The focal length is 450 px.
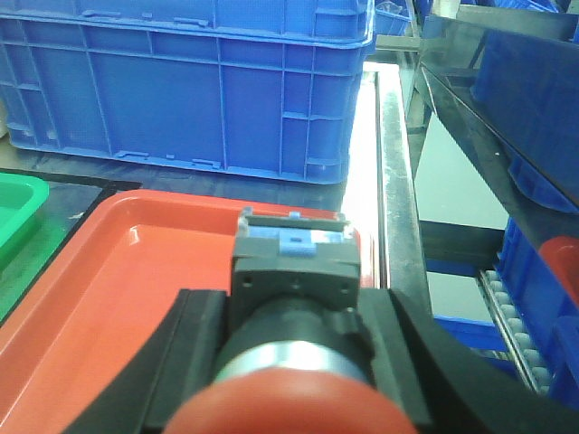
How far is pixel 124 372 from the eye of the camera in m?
0.083

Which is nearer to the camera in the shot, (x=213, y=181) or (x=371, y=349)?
(x=371, y=349)

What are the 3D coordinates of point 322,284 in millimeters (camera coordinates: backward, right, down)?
(-99, 7, 18)

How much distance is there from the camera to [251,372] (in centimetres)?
7.2

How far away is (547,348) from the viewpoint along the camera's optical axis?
663 mm

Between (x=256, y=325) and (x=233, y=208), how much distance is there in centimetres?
34.0

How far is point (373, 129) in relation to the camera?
62.2cm

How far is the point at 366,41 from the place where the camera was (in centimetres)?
42.1

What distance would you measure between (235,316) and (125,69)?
17.00 inches

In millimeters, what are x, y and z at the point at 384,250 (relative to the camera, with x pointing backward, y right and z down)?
(-411, 88, 43)

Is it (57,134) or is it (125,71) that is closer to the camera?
(125,71)

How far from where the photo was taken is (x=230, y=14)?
42.1 cm

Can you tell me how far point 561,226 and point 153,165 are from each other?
445 mm

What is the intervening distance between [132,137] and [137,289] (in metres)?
0.211

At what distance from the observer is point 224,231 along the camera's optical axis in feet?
1.439

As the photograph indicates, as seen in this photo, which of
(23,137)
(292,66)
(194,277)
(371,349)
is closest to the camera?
(371,349)

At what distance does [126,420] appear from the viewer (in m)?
0.070

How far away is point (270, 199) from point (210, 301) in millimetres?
386

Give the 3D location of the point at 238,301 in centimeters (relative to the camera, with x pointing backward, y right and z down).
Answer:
(-10.0, -1.1, 2.2)

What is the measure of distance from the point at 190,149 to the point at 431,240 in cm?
58.5

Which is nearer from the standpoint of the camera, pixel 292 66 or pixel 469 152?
pixel 292 66

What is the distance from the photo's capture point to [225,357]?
3.47 inches

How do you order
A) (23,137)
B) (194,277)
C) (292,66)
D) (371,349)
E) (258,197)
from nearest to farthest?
1. (371,349)
2. (194,277)
3. (292,66)
4. (258,197)
5. (23,137)
